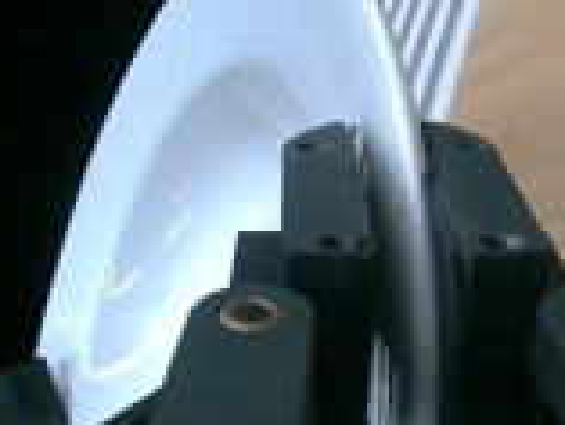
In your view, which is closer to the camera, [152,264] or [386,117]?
[386,117]

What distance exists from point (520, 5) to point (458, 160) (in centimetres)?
32.0

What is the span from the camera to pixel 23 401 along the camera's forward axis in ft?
0.77

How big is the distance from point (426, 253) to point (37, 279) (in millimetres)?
1237

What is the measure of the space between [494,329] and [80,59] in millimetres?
1314

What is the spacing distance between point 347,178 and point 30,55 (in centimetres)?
127.0

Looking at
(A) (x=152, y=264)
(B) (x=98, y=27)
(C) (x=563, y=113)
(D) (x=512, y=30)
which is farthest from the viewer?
(B) (x=98, y=27)

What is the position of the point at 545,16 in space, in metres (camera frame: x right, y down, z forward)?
(0.125, -0.093, 0.358)

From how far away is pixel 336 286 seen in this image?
0.08 metres

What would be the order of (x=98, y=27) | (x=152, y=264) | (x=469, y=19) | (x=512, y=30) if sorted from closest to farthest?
(x=152, y=264)
(x=512, y=30)
(x=469, y=19)
(x=98, y=27)

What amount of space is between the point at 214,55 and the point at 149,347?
8.4 cm

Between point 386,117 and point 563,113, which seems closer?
point 386,117

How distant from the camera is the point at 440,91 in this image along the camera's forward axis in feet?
1.31

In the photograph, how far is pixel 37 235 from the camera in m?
1.26

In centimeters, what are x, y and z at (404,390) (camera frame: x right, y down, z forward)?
(1.3, 1.8, 8.3)

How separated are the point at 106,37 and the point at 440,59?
102.1 centimetres

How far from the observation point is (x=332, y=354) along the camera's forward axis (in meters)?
0.08

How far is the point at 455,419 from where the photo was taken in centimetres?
8.1

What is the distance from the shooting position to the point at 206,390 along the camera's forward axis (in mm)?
62

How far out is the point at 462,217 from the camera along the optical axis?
0.265 feet

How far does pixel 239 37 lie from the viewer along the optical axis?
18.7cm

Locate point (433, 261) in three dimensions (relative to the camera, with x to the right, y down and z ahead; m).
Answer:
(0.017, 0.005, 0.086)

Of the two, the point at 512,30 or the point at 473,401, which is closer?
the point at 473,401
